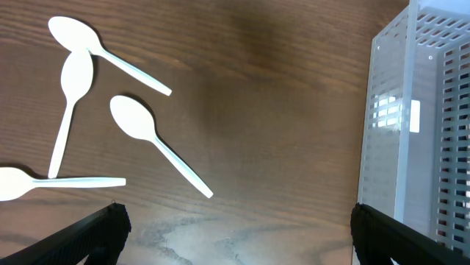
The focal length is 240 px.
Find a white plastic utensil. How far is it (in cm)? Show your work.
Location: (77, 70)
Endpoints: (57, 176), (82, 51)
Span in the image = sqrt((82 - 57)^2 + (176 - 51)^2) = 127 px
Actual span ≈ 15.7 cm
Depth = focal length * actual span / span in the image = 240 * 15.7 / 127 = 29.7 cm
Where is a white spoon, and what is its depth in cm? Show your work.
Location: (133, 117)
Endpoints: (113, 97), (211, 196)
Span in the image = sqrt((211 - 113)^2 + (196 - 97)^2) = 139 px
Actual span ≈ 17.4 cm
Depth = focal length * actual span / span in the image = 240 * 17.4 / 139 = 30.0 cm
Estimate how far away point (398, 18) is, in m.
0.269
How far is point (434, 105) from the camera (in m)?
0.331
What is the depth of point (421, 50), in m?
0.337
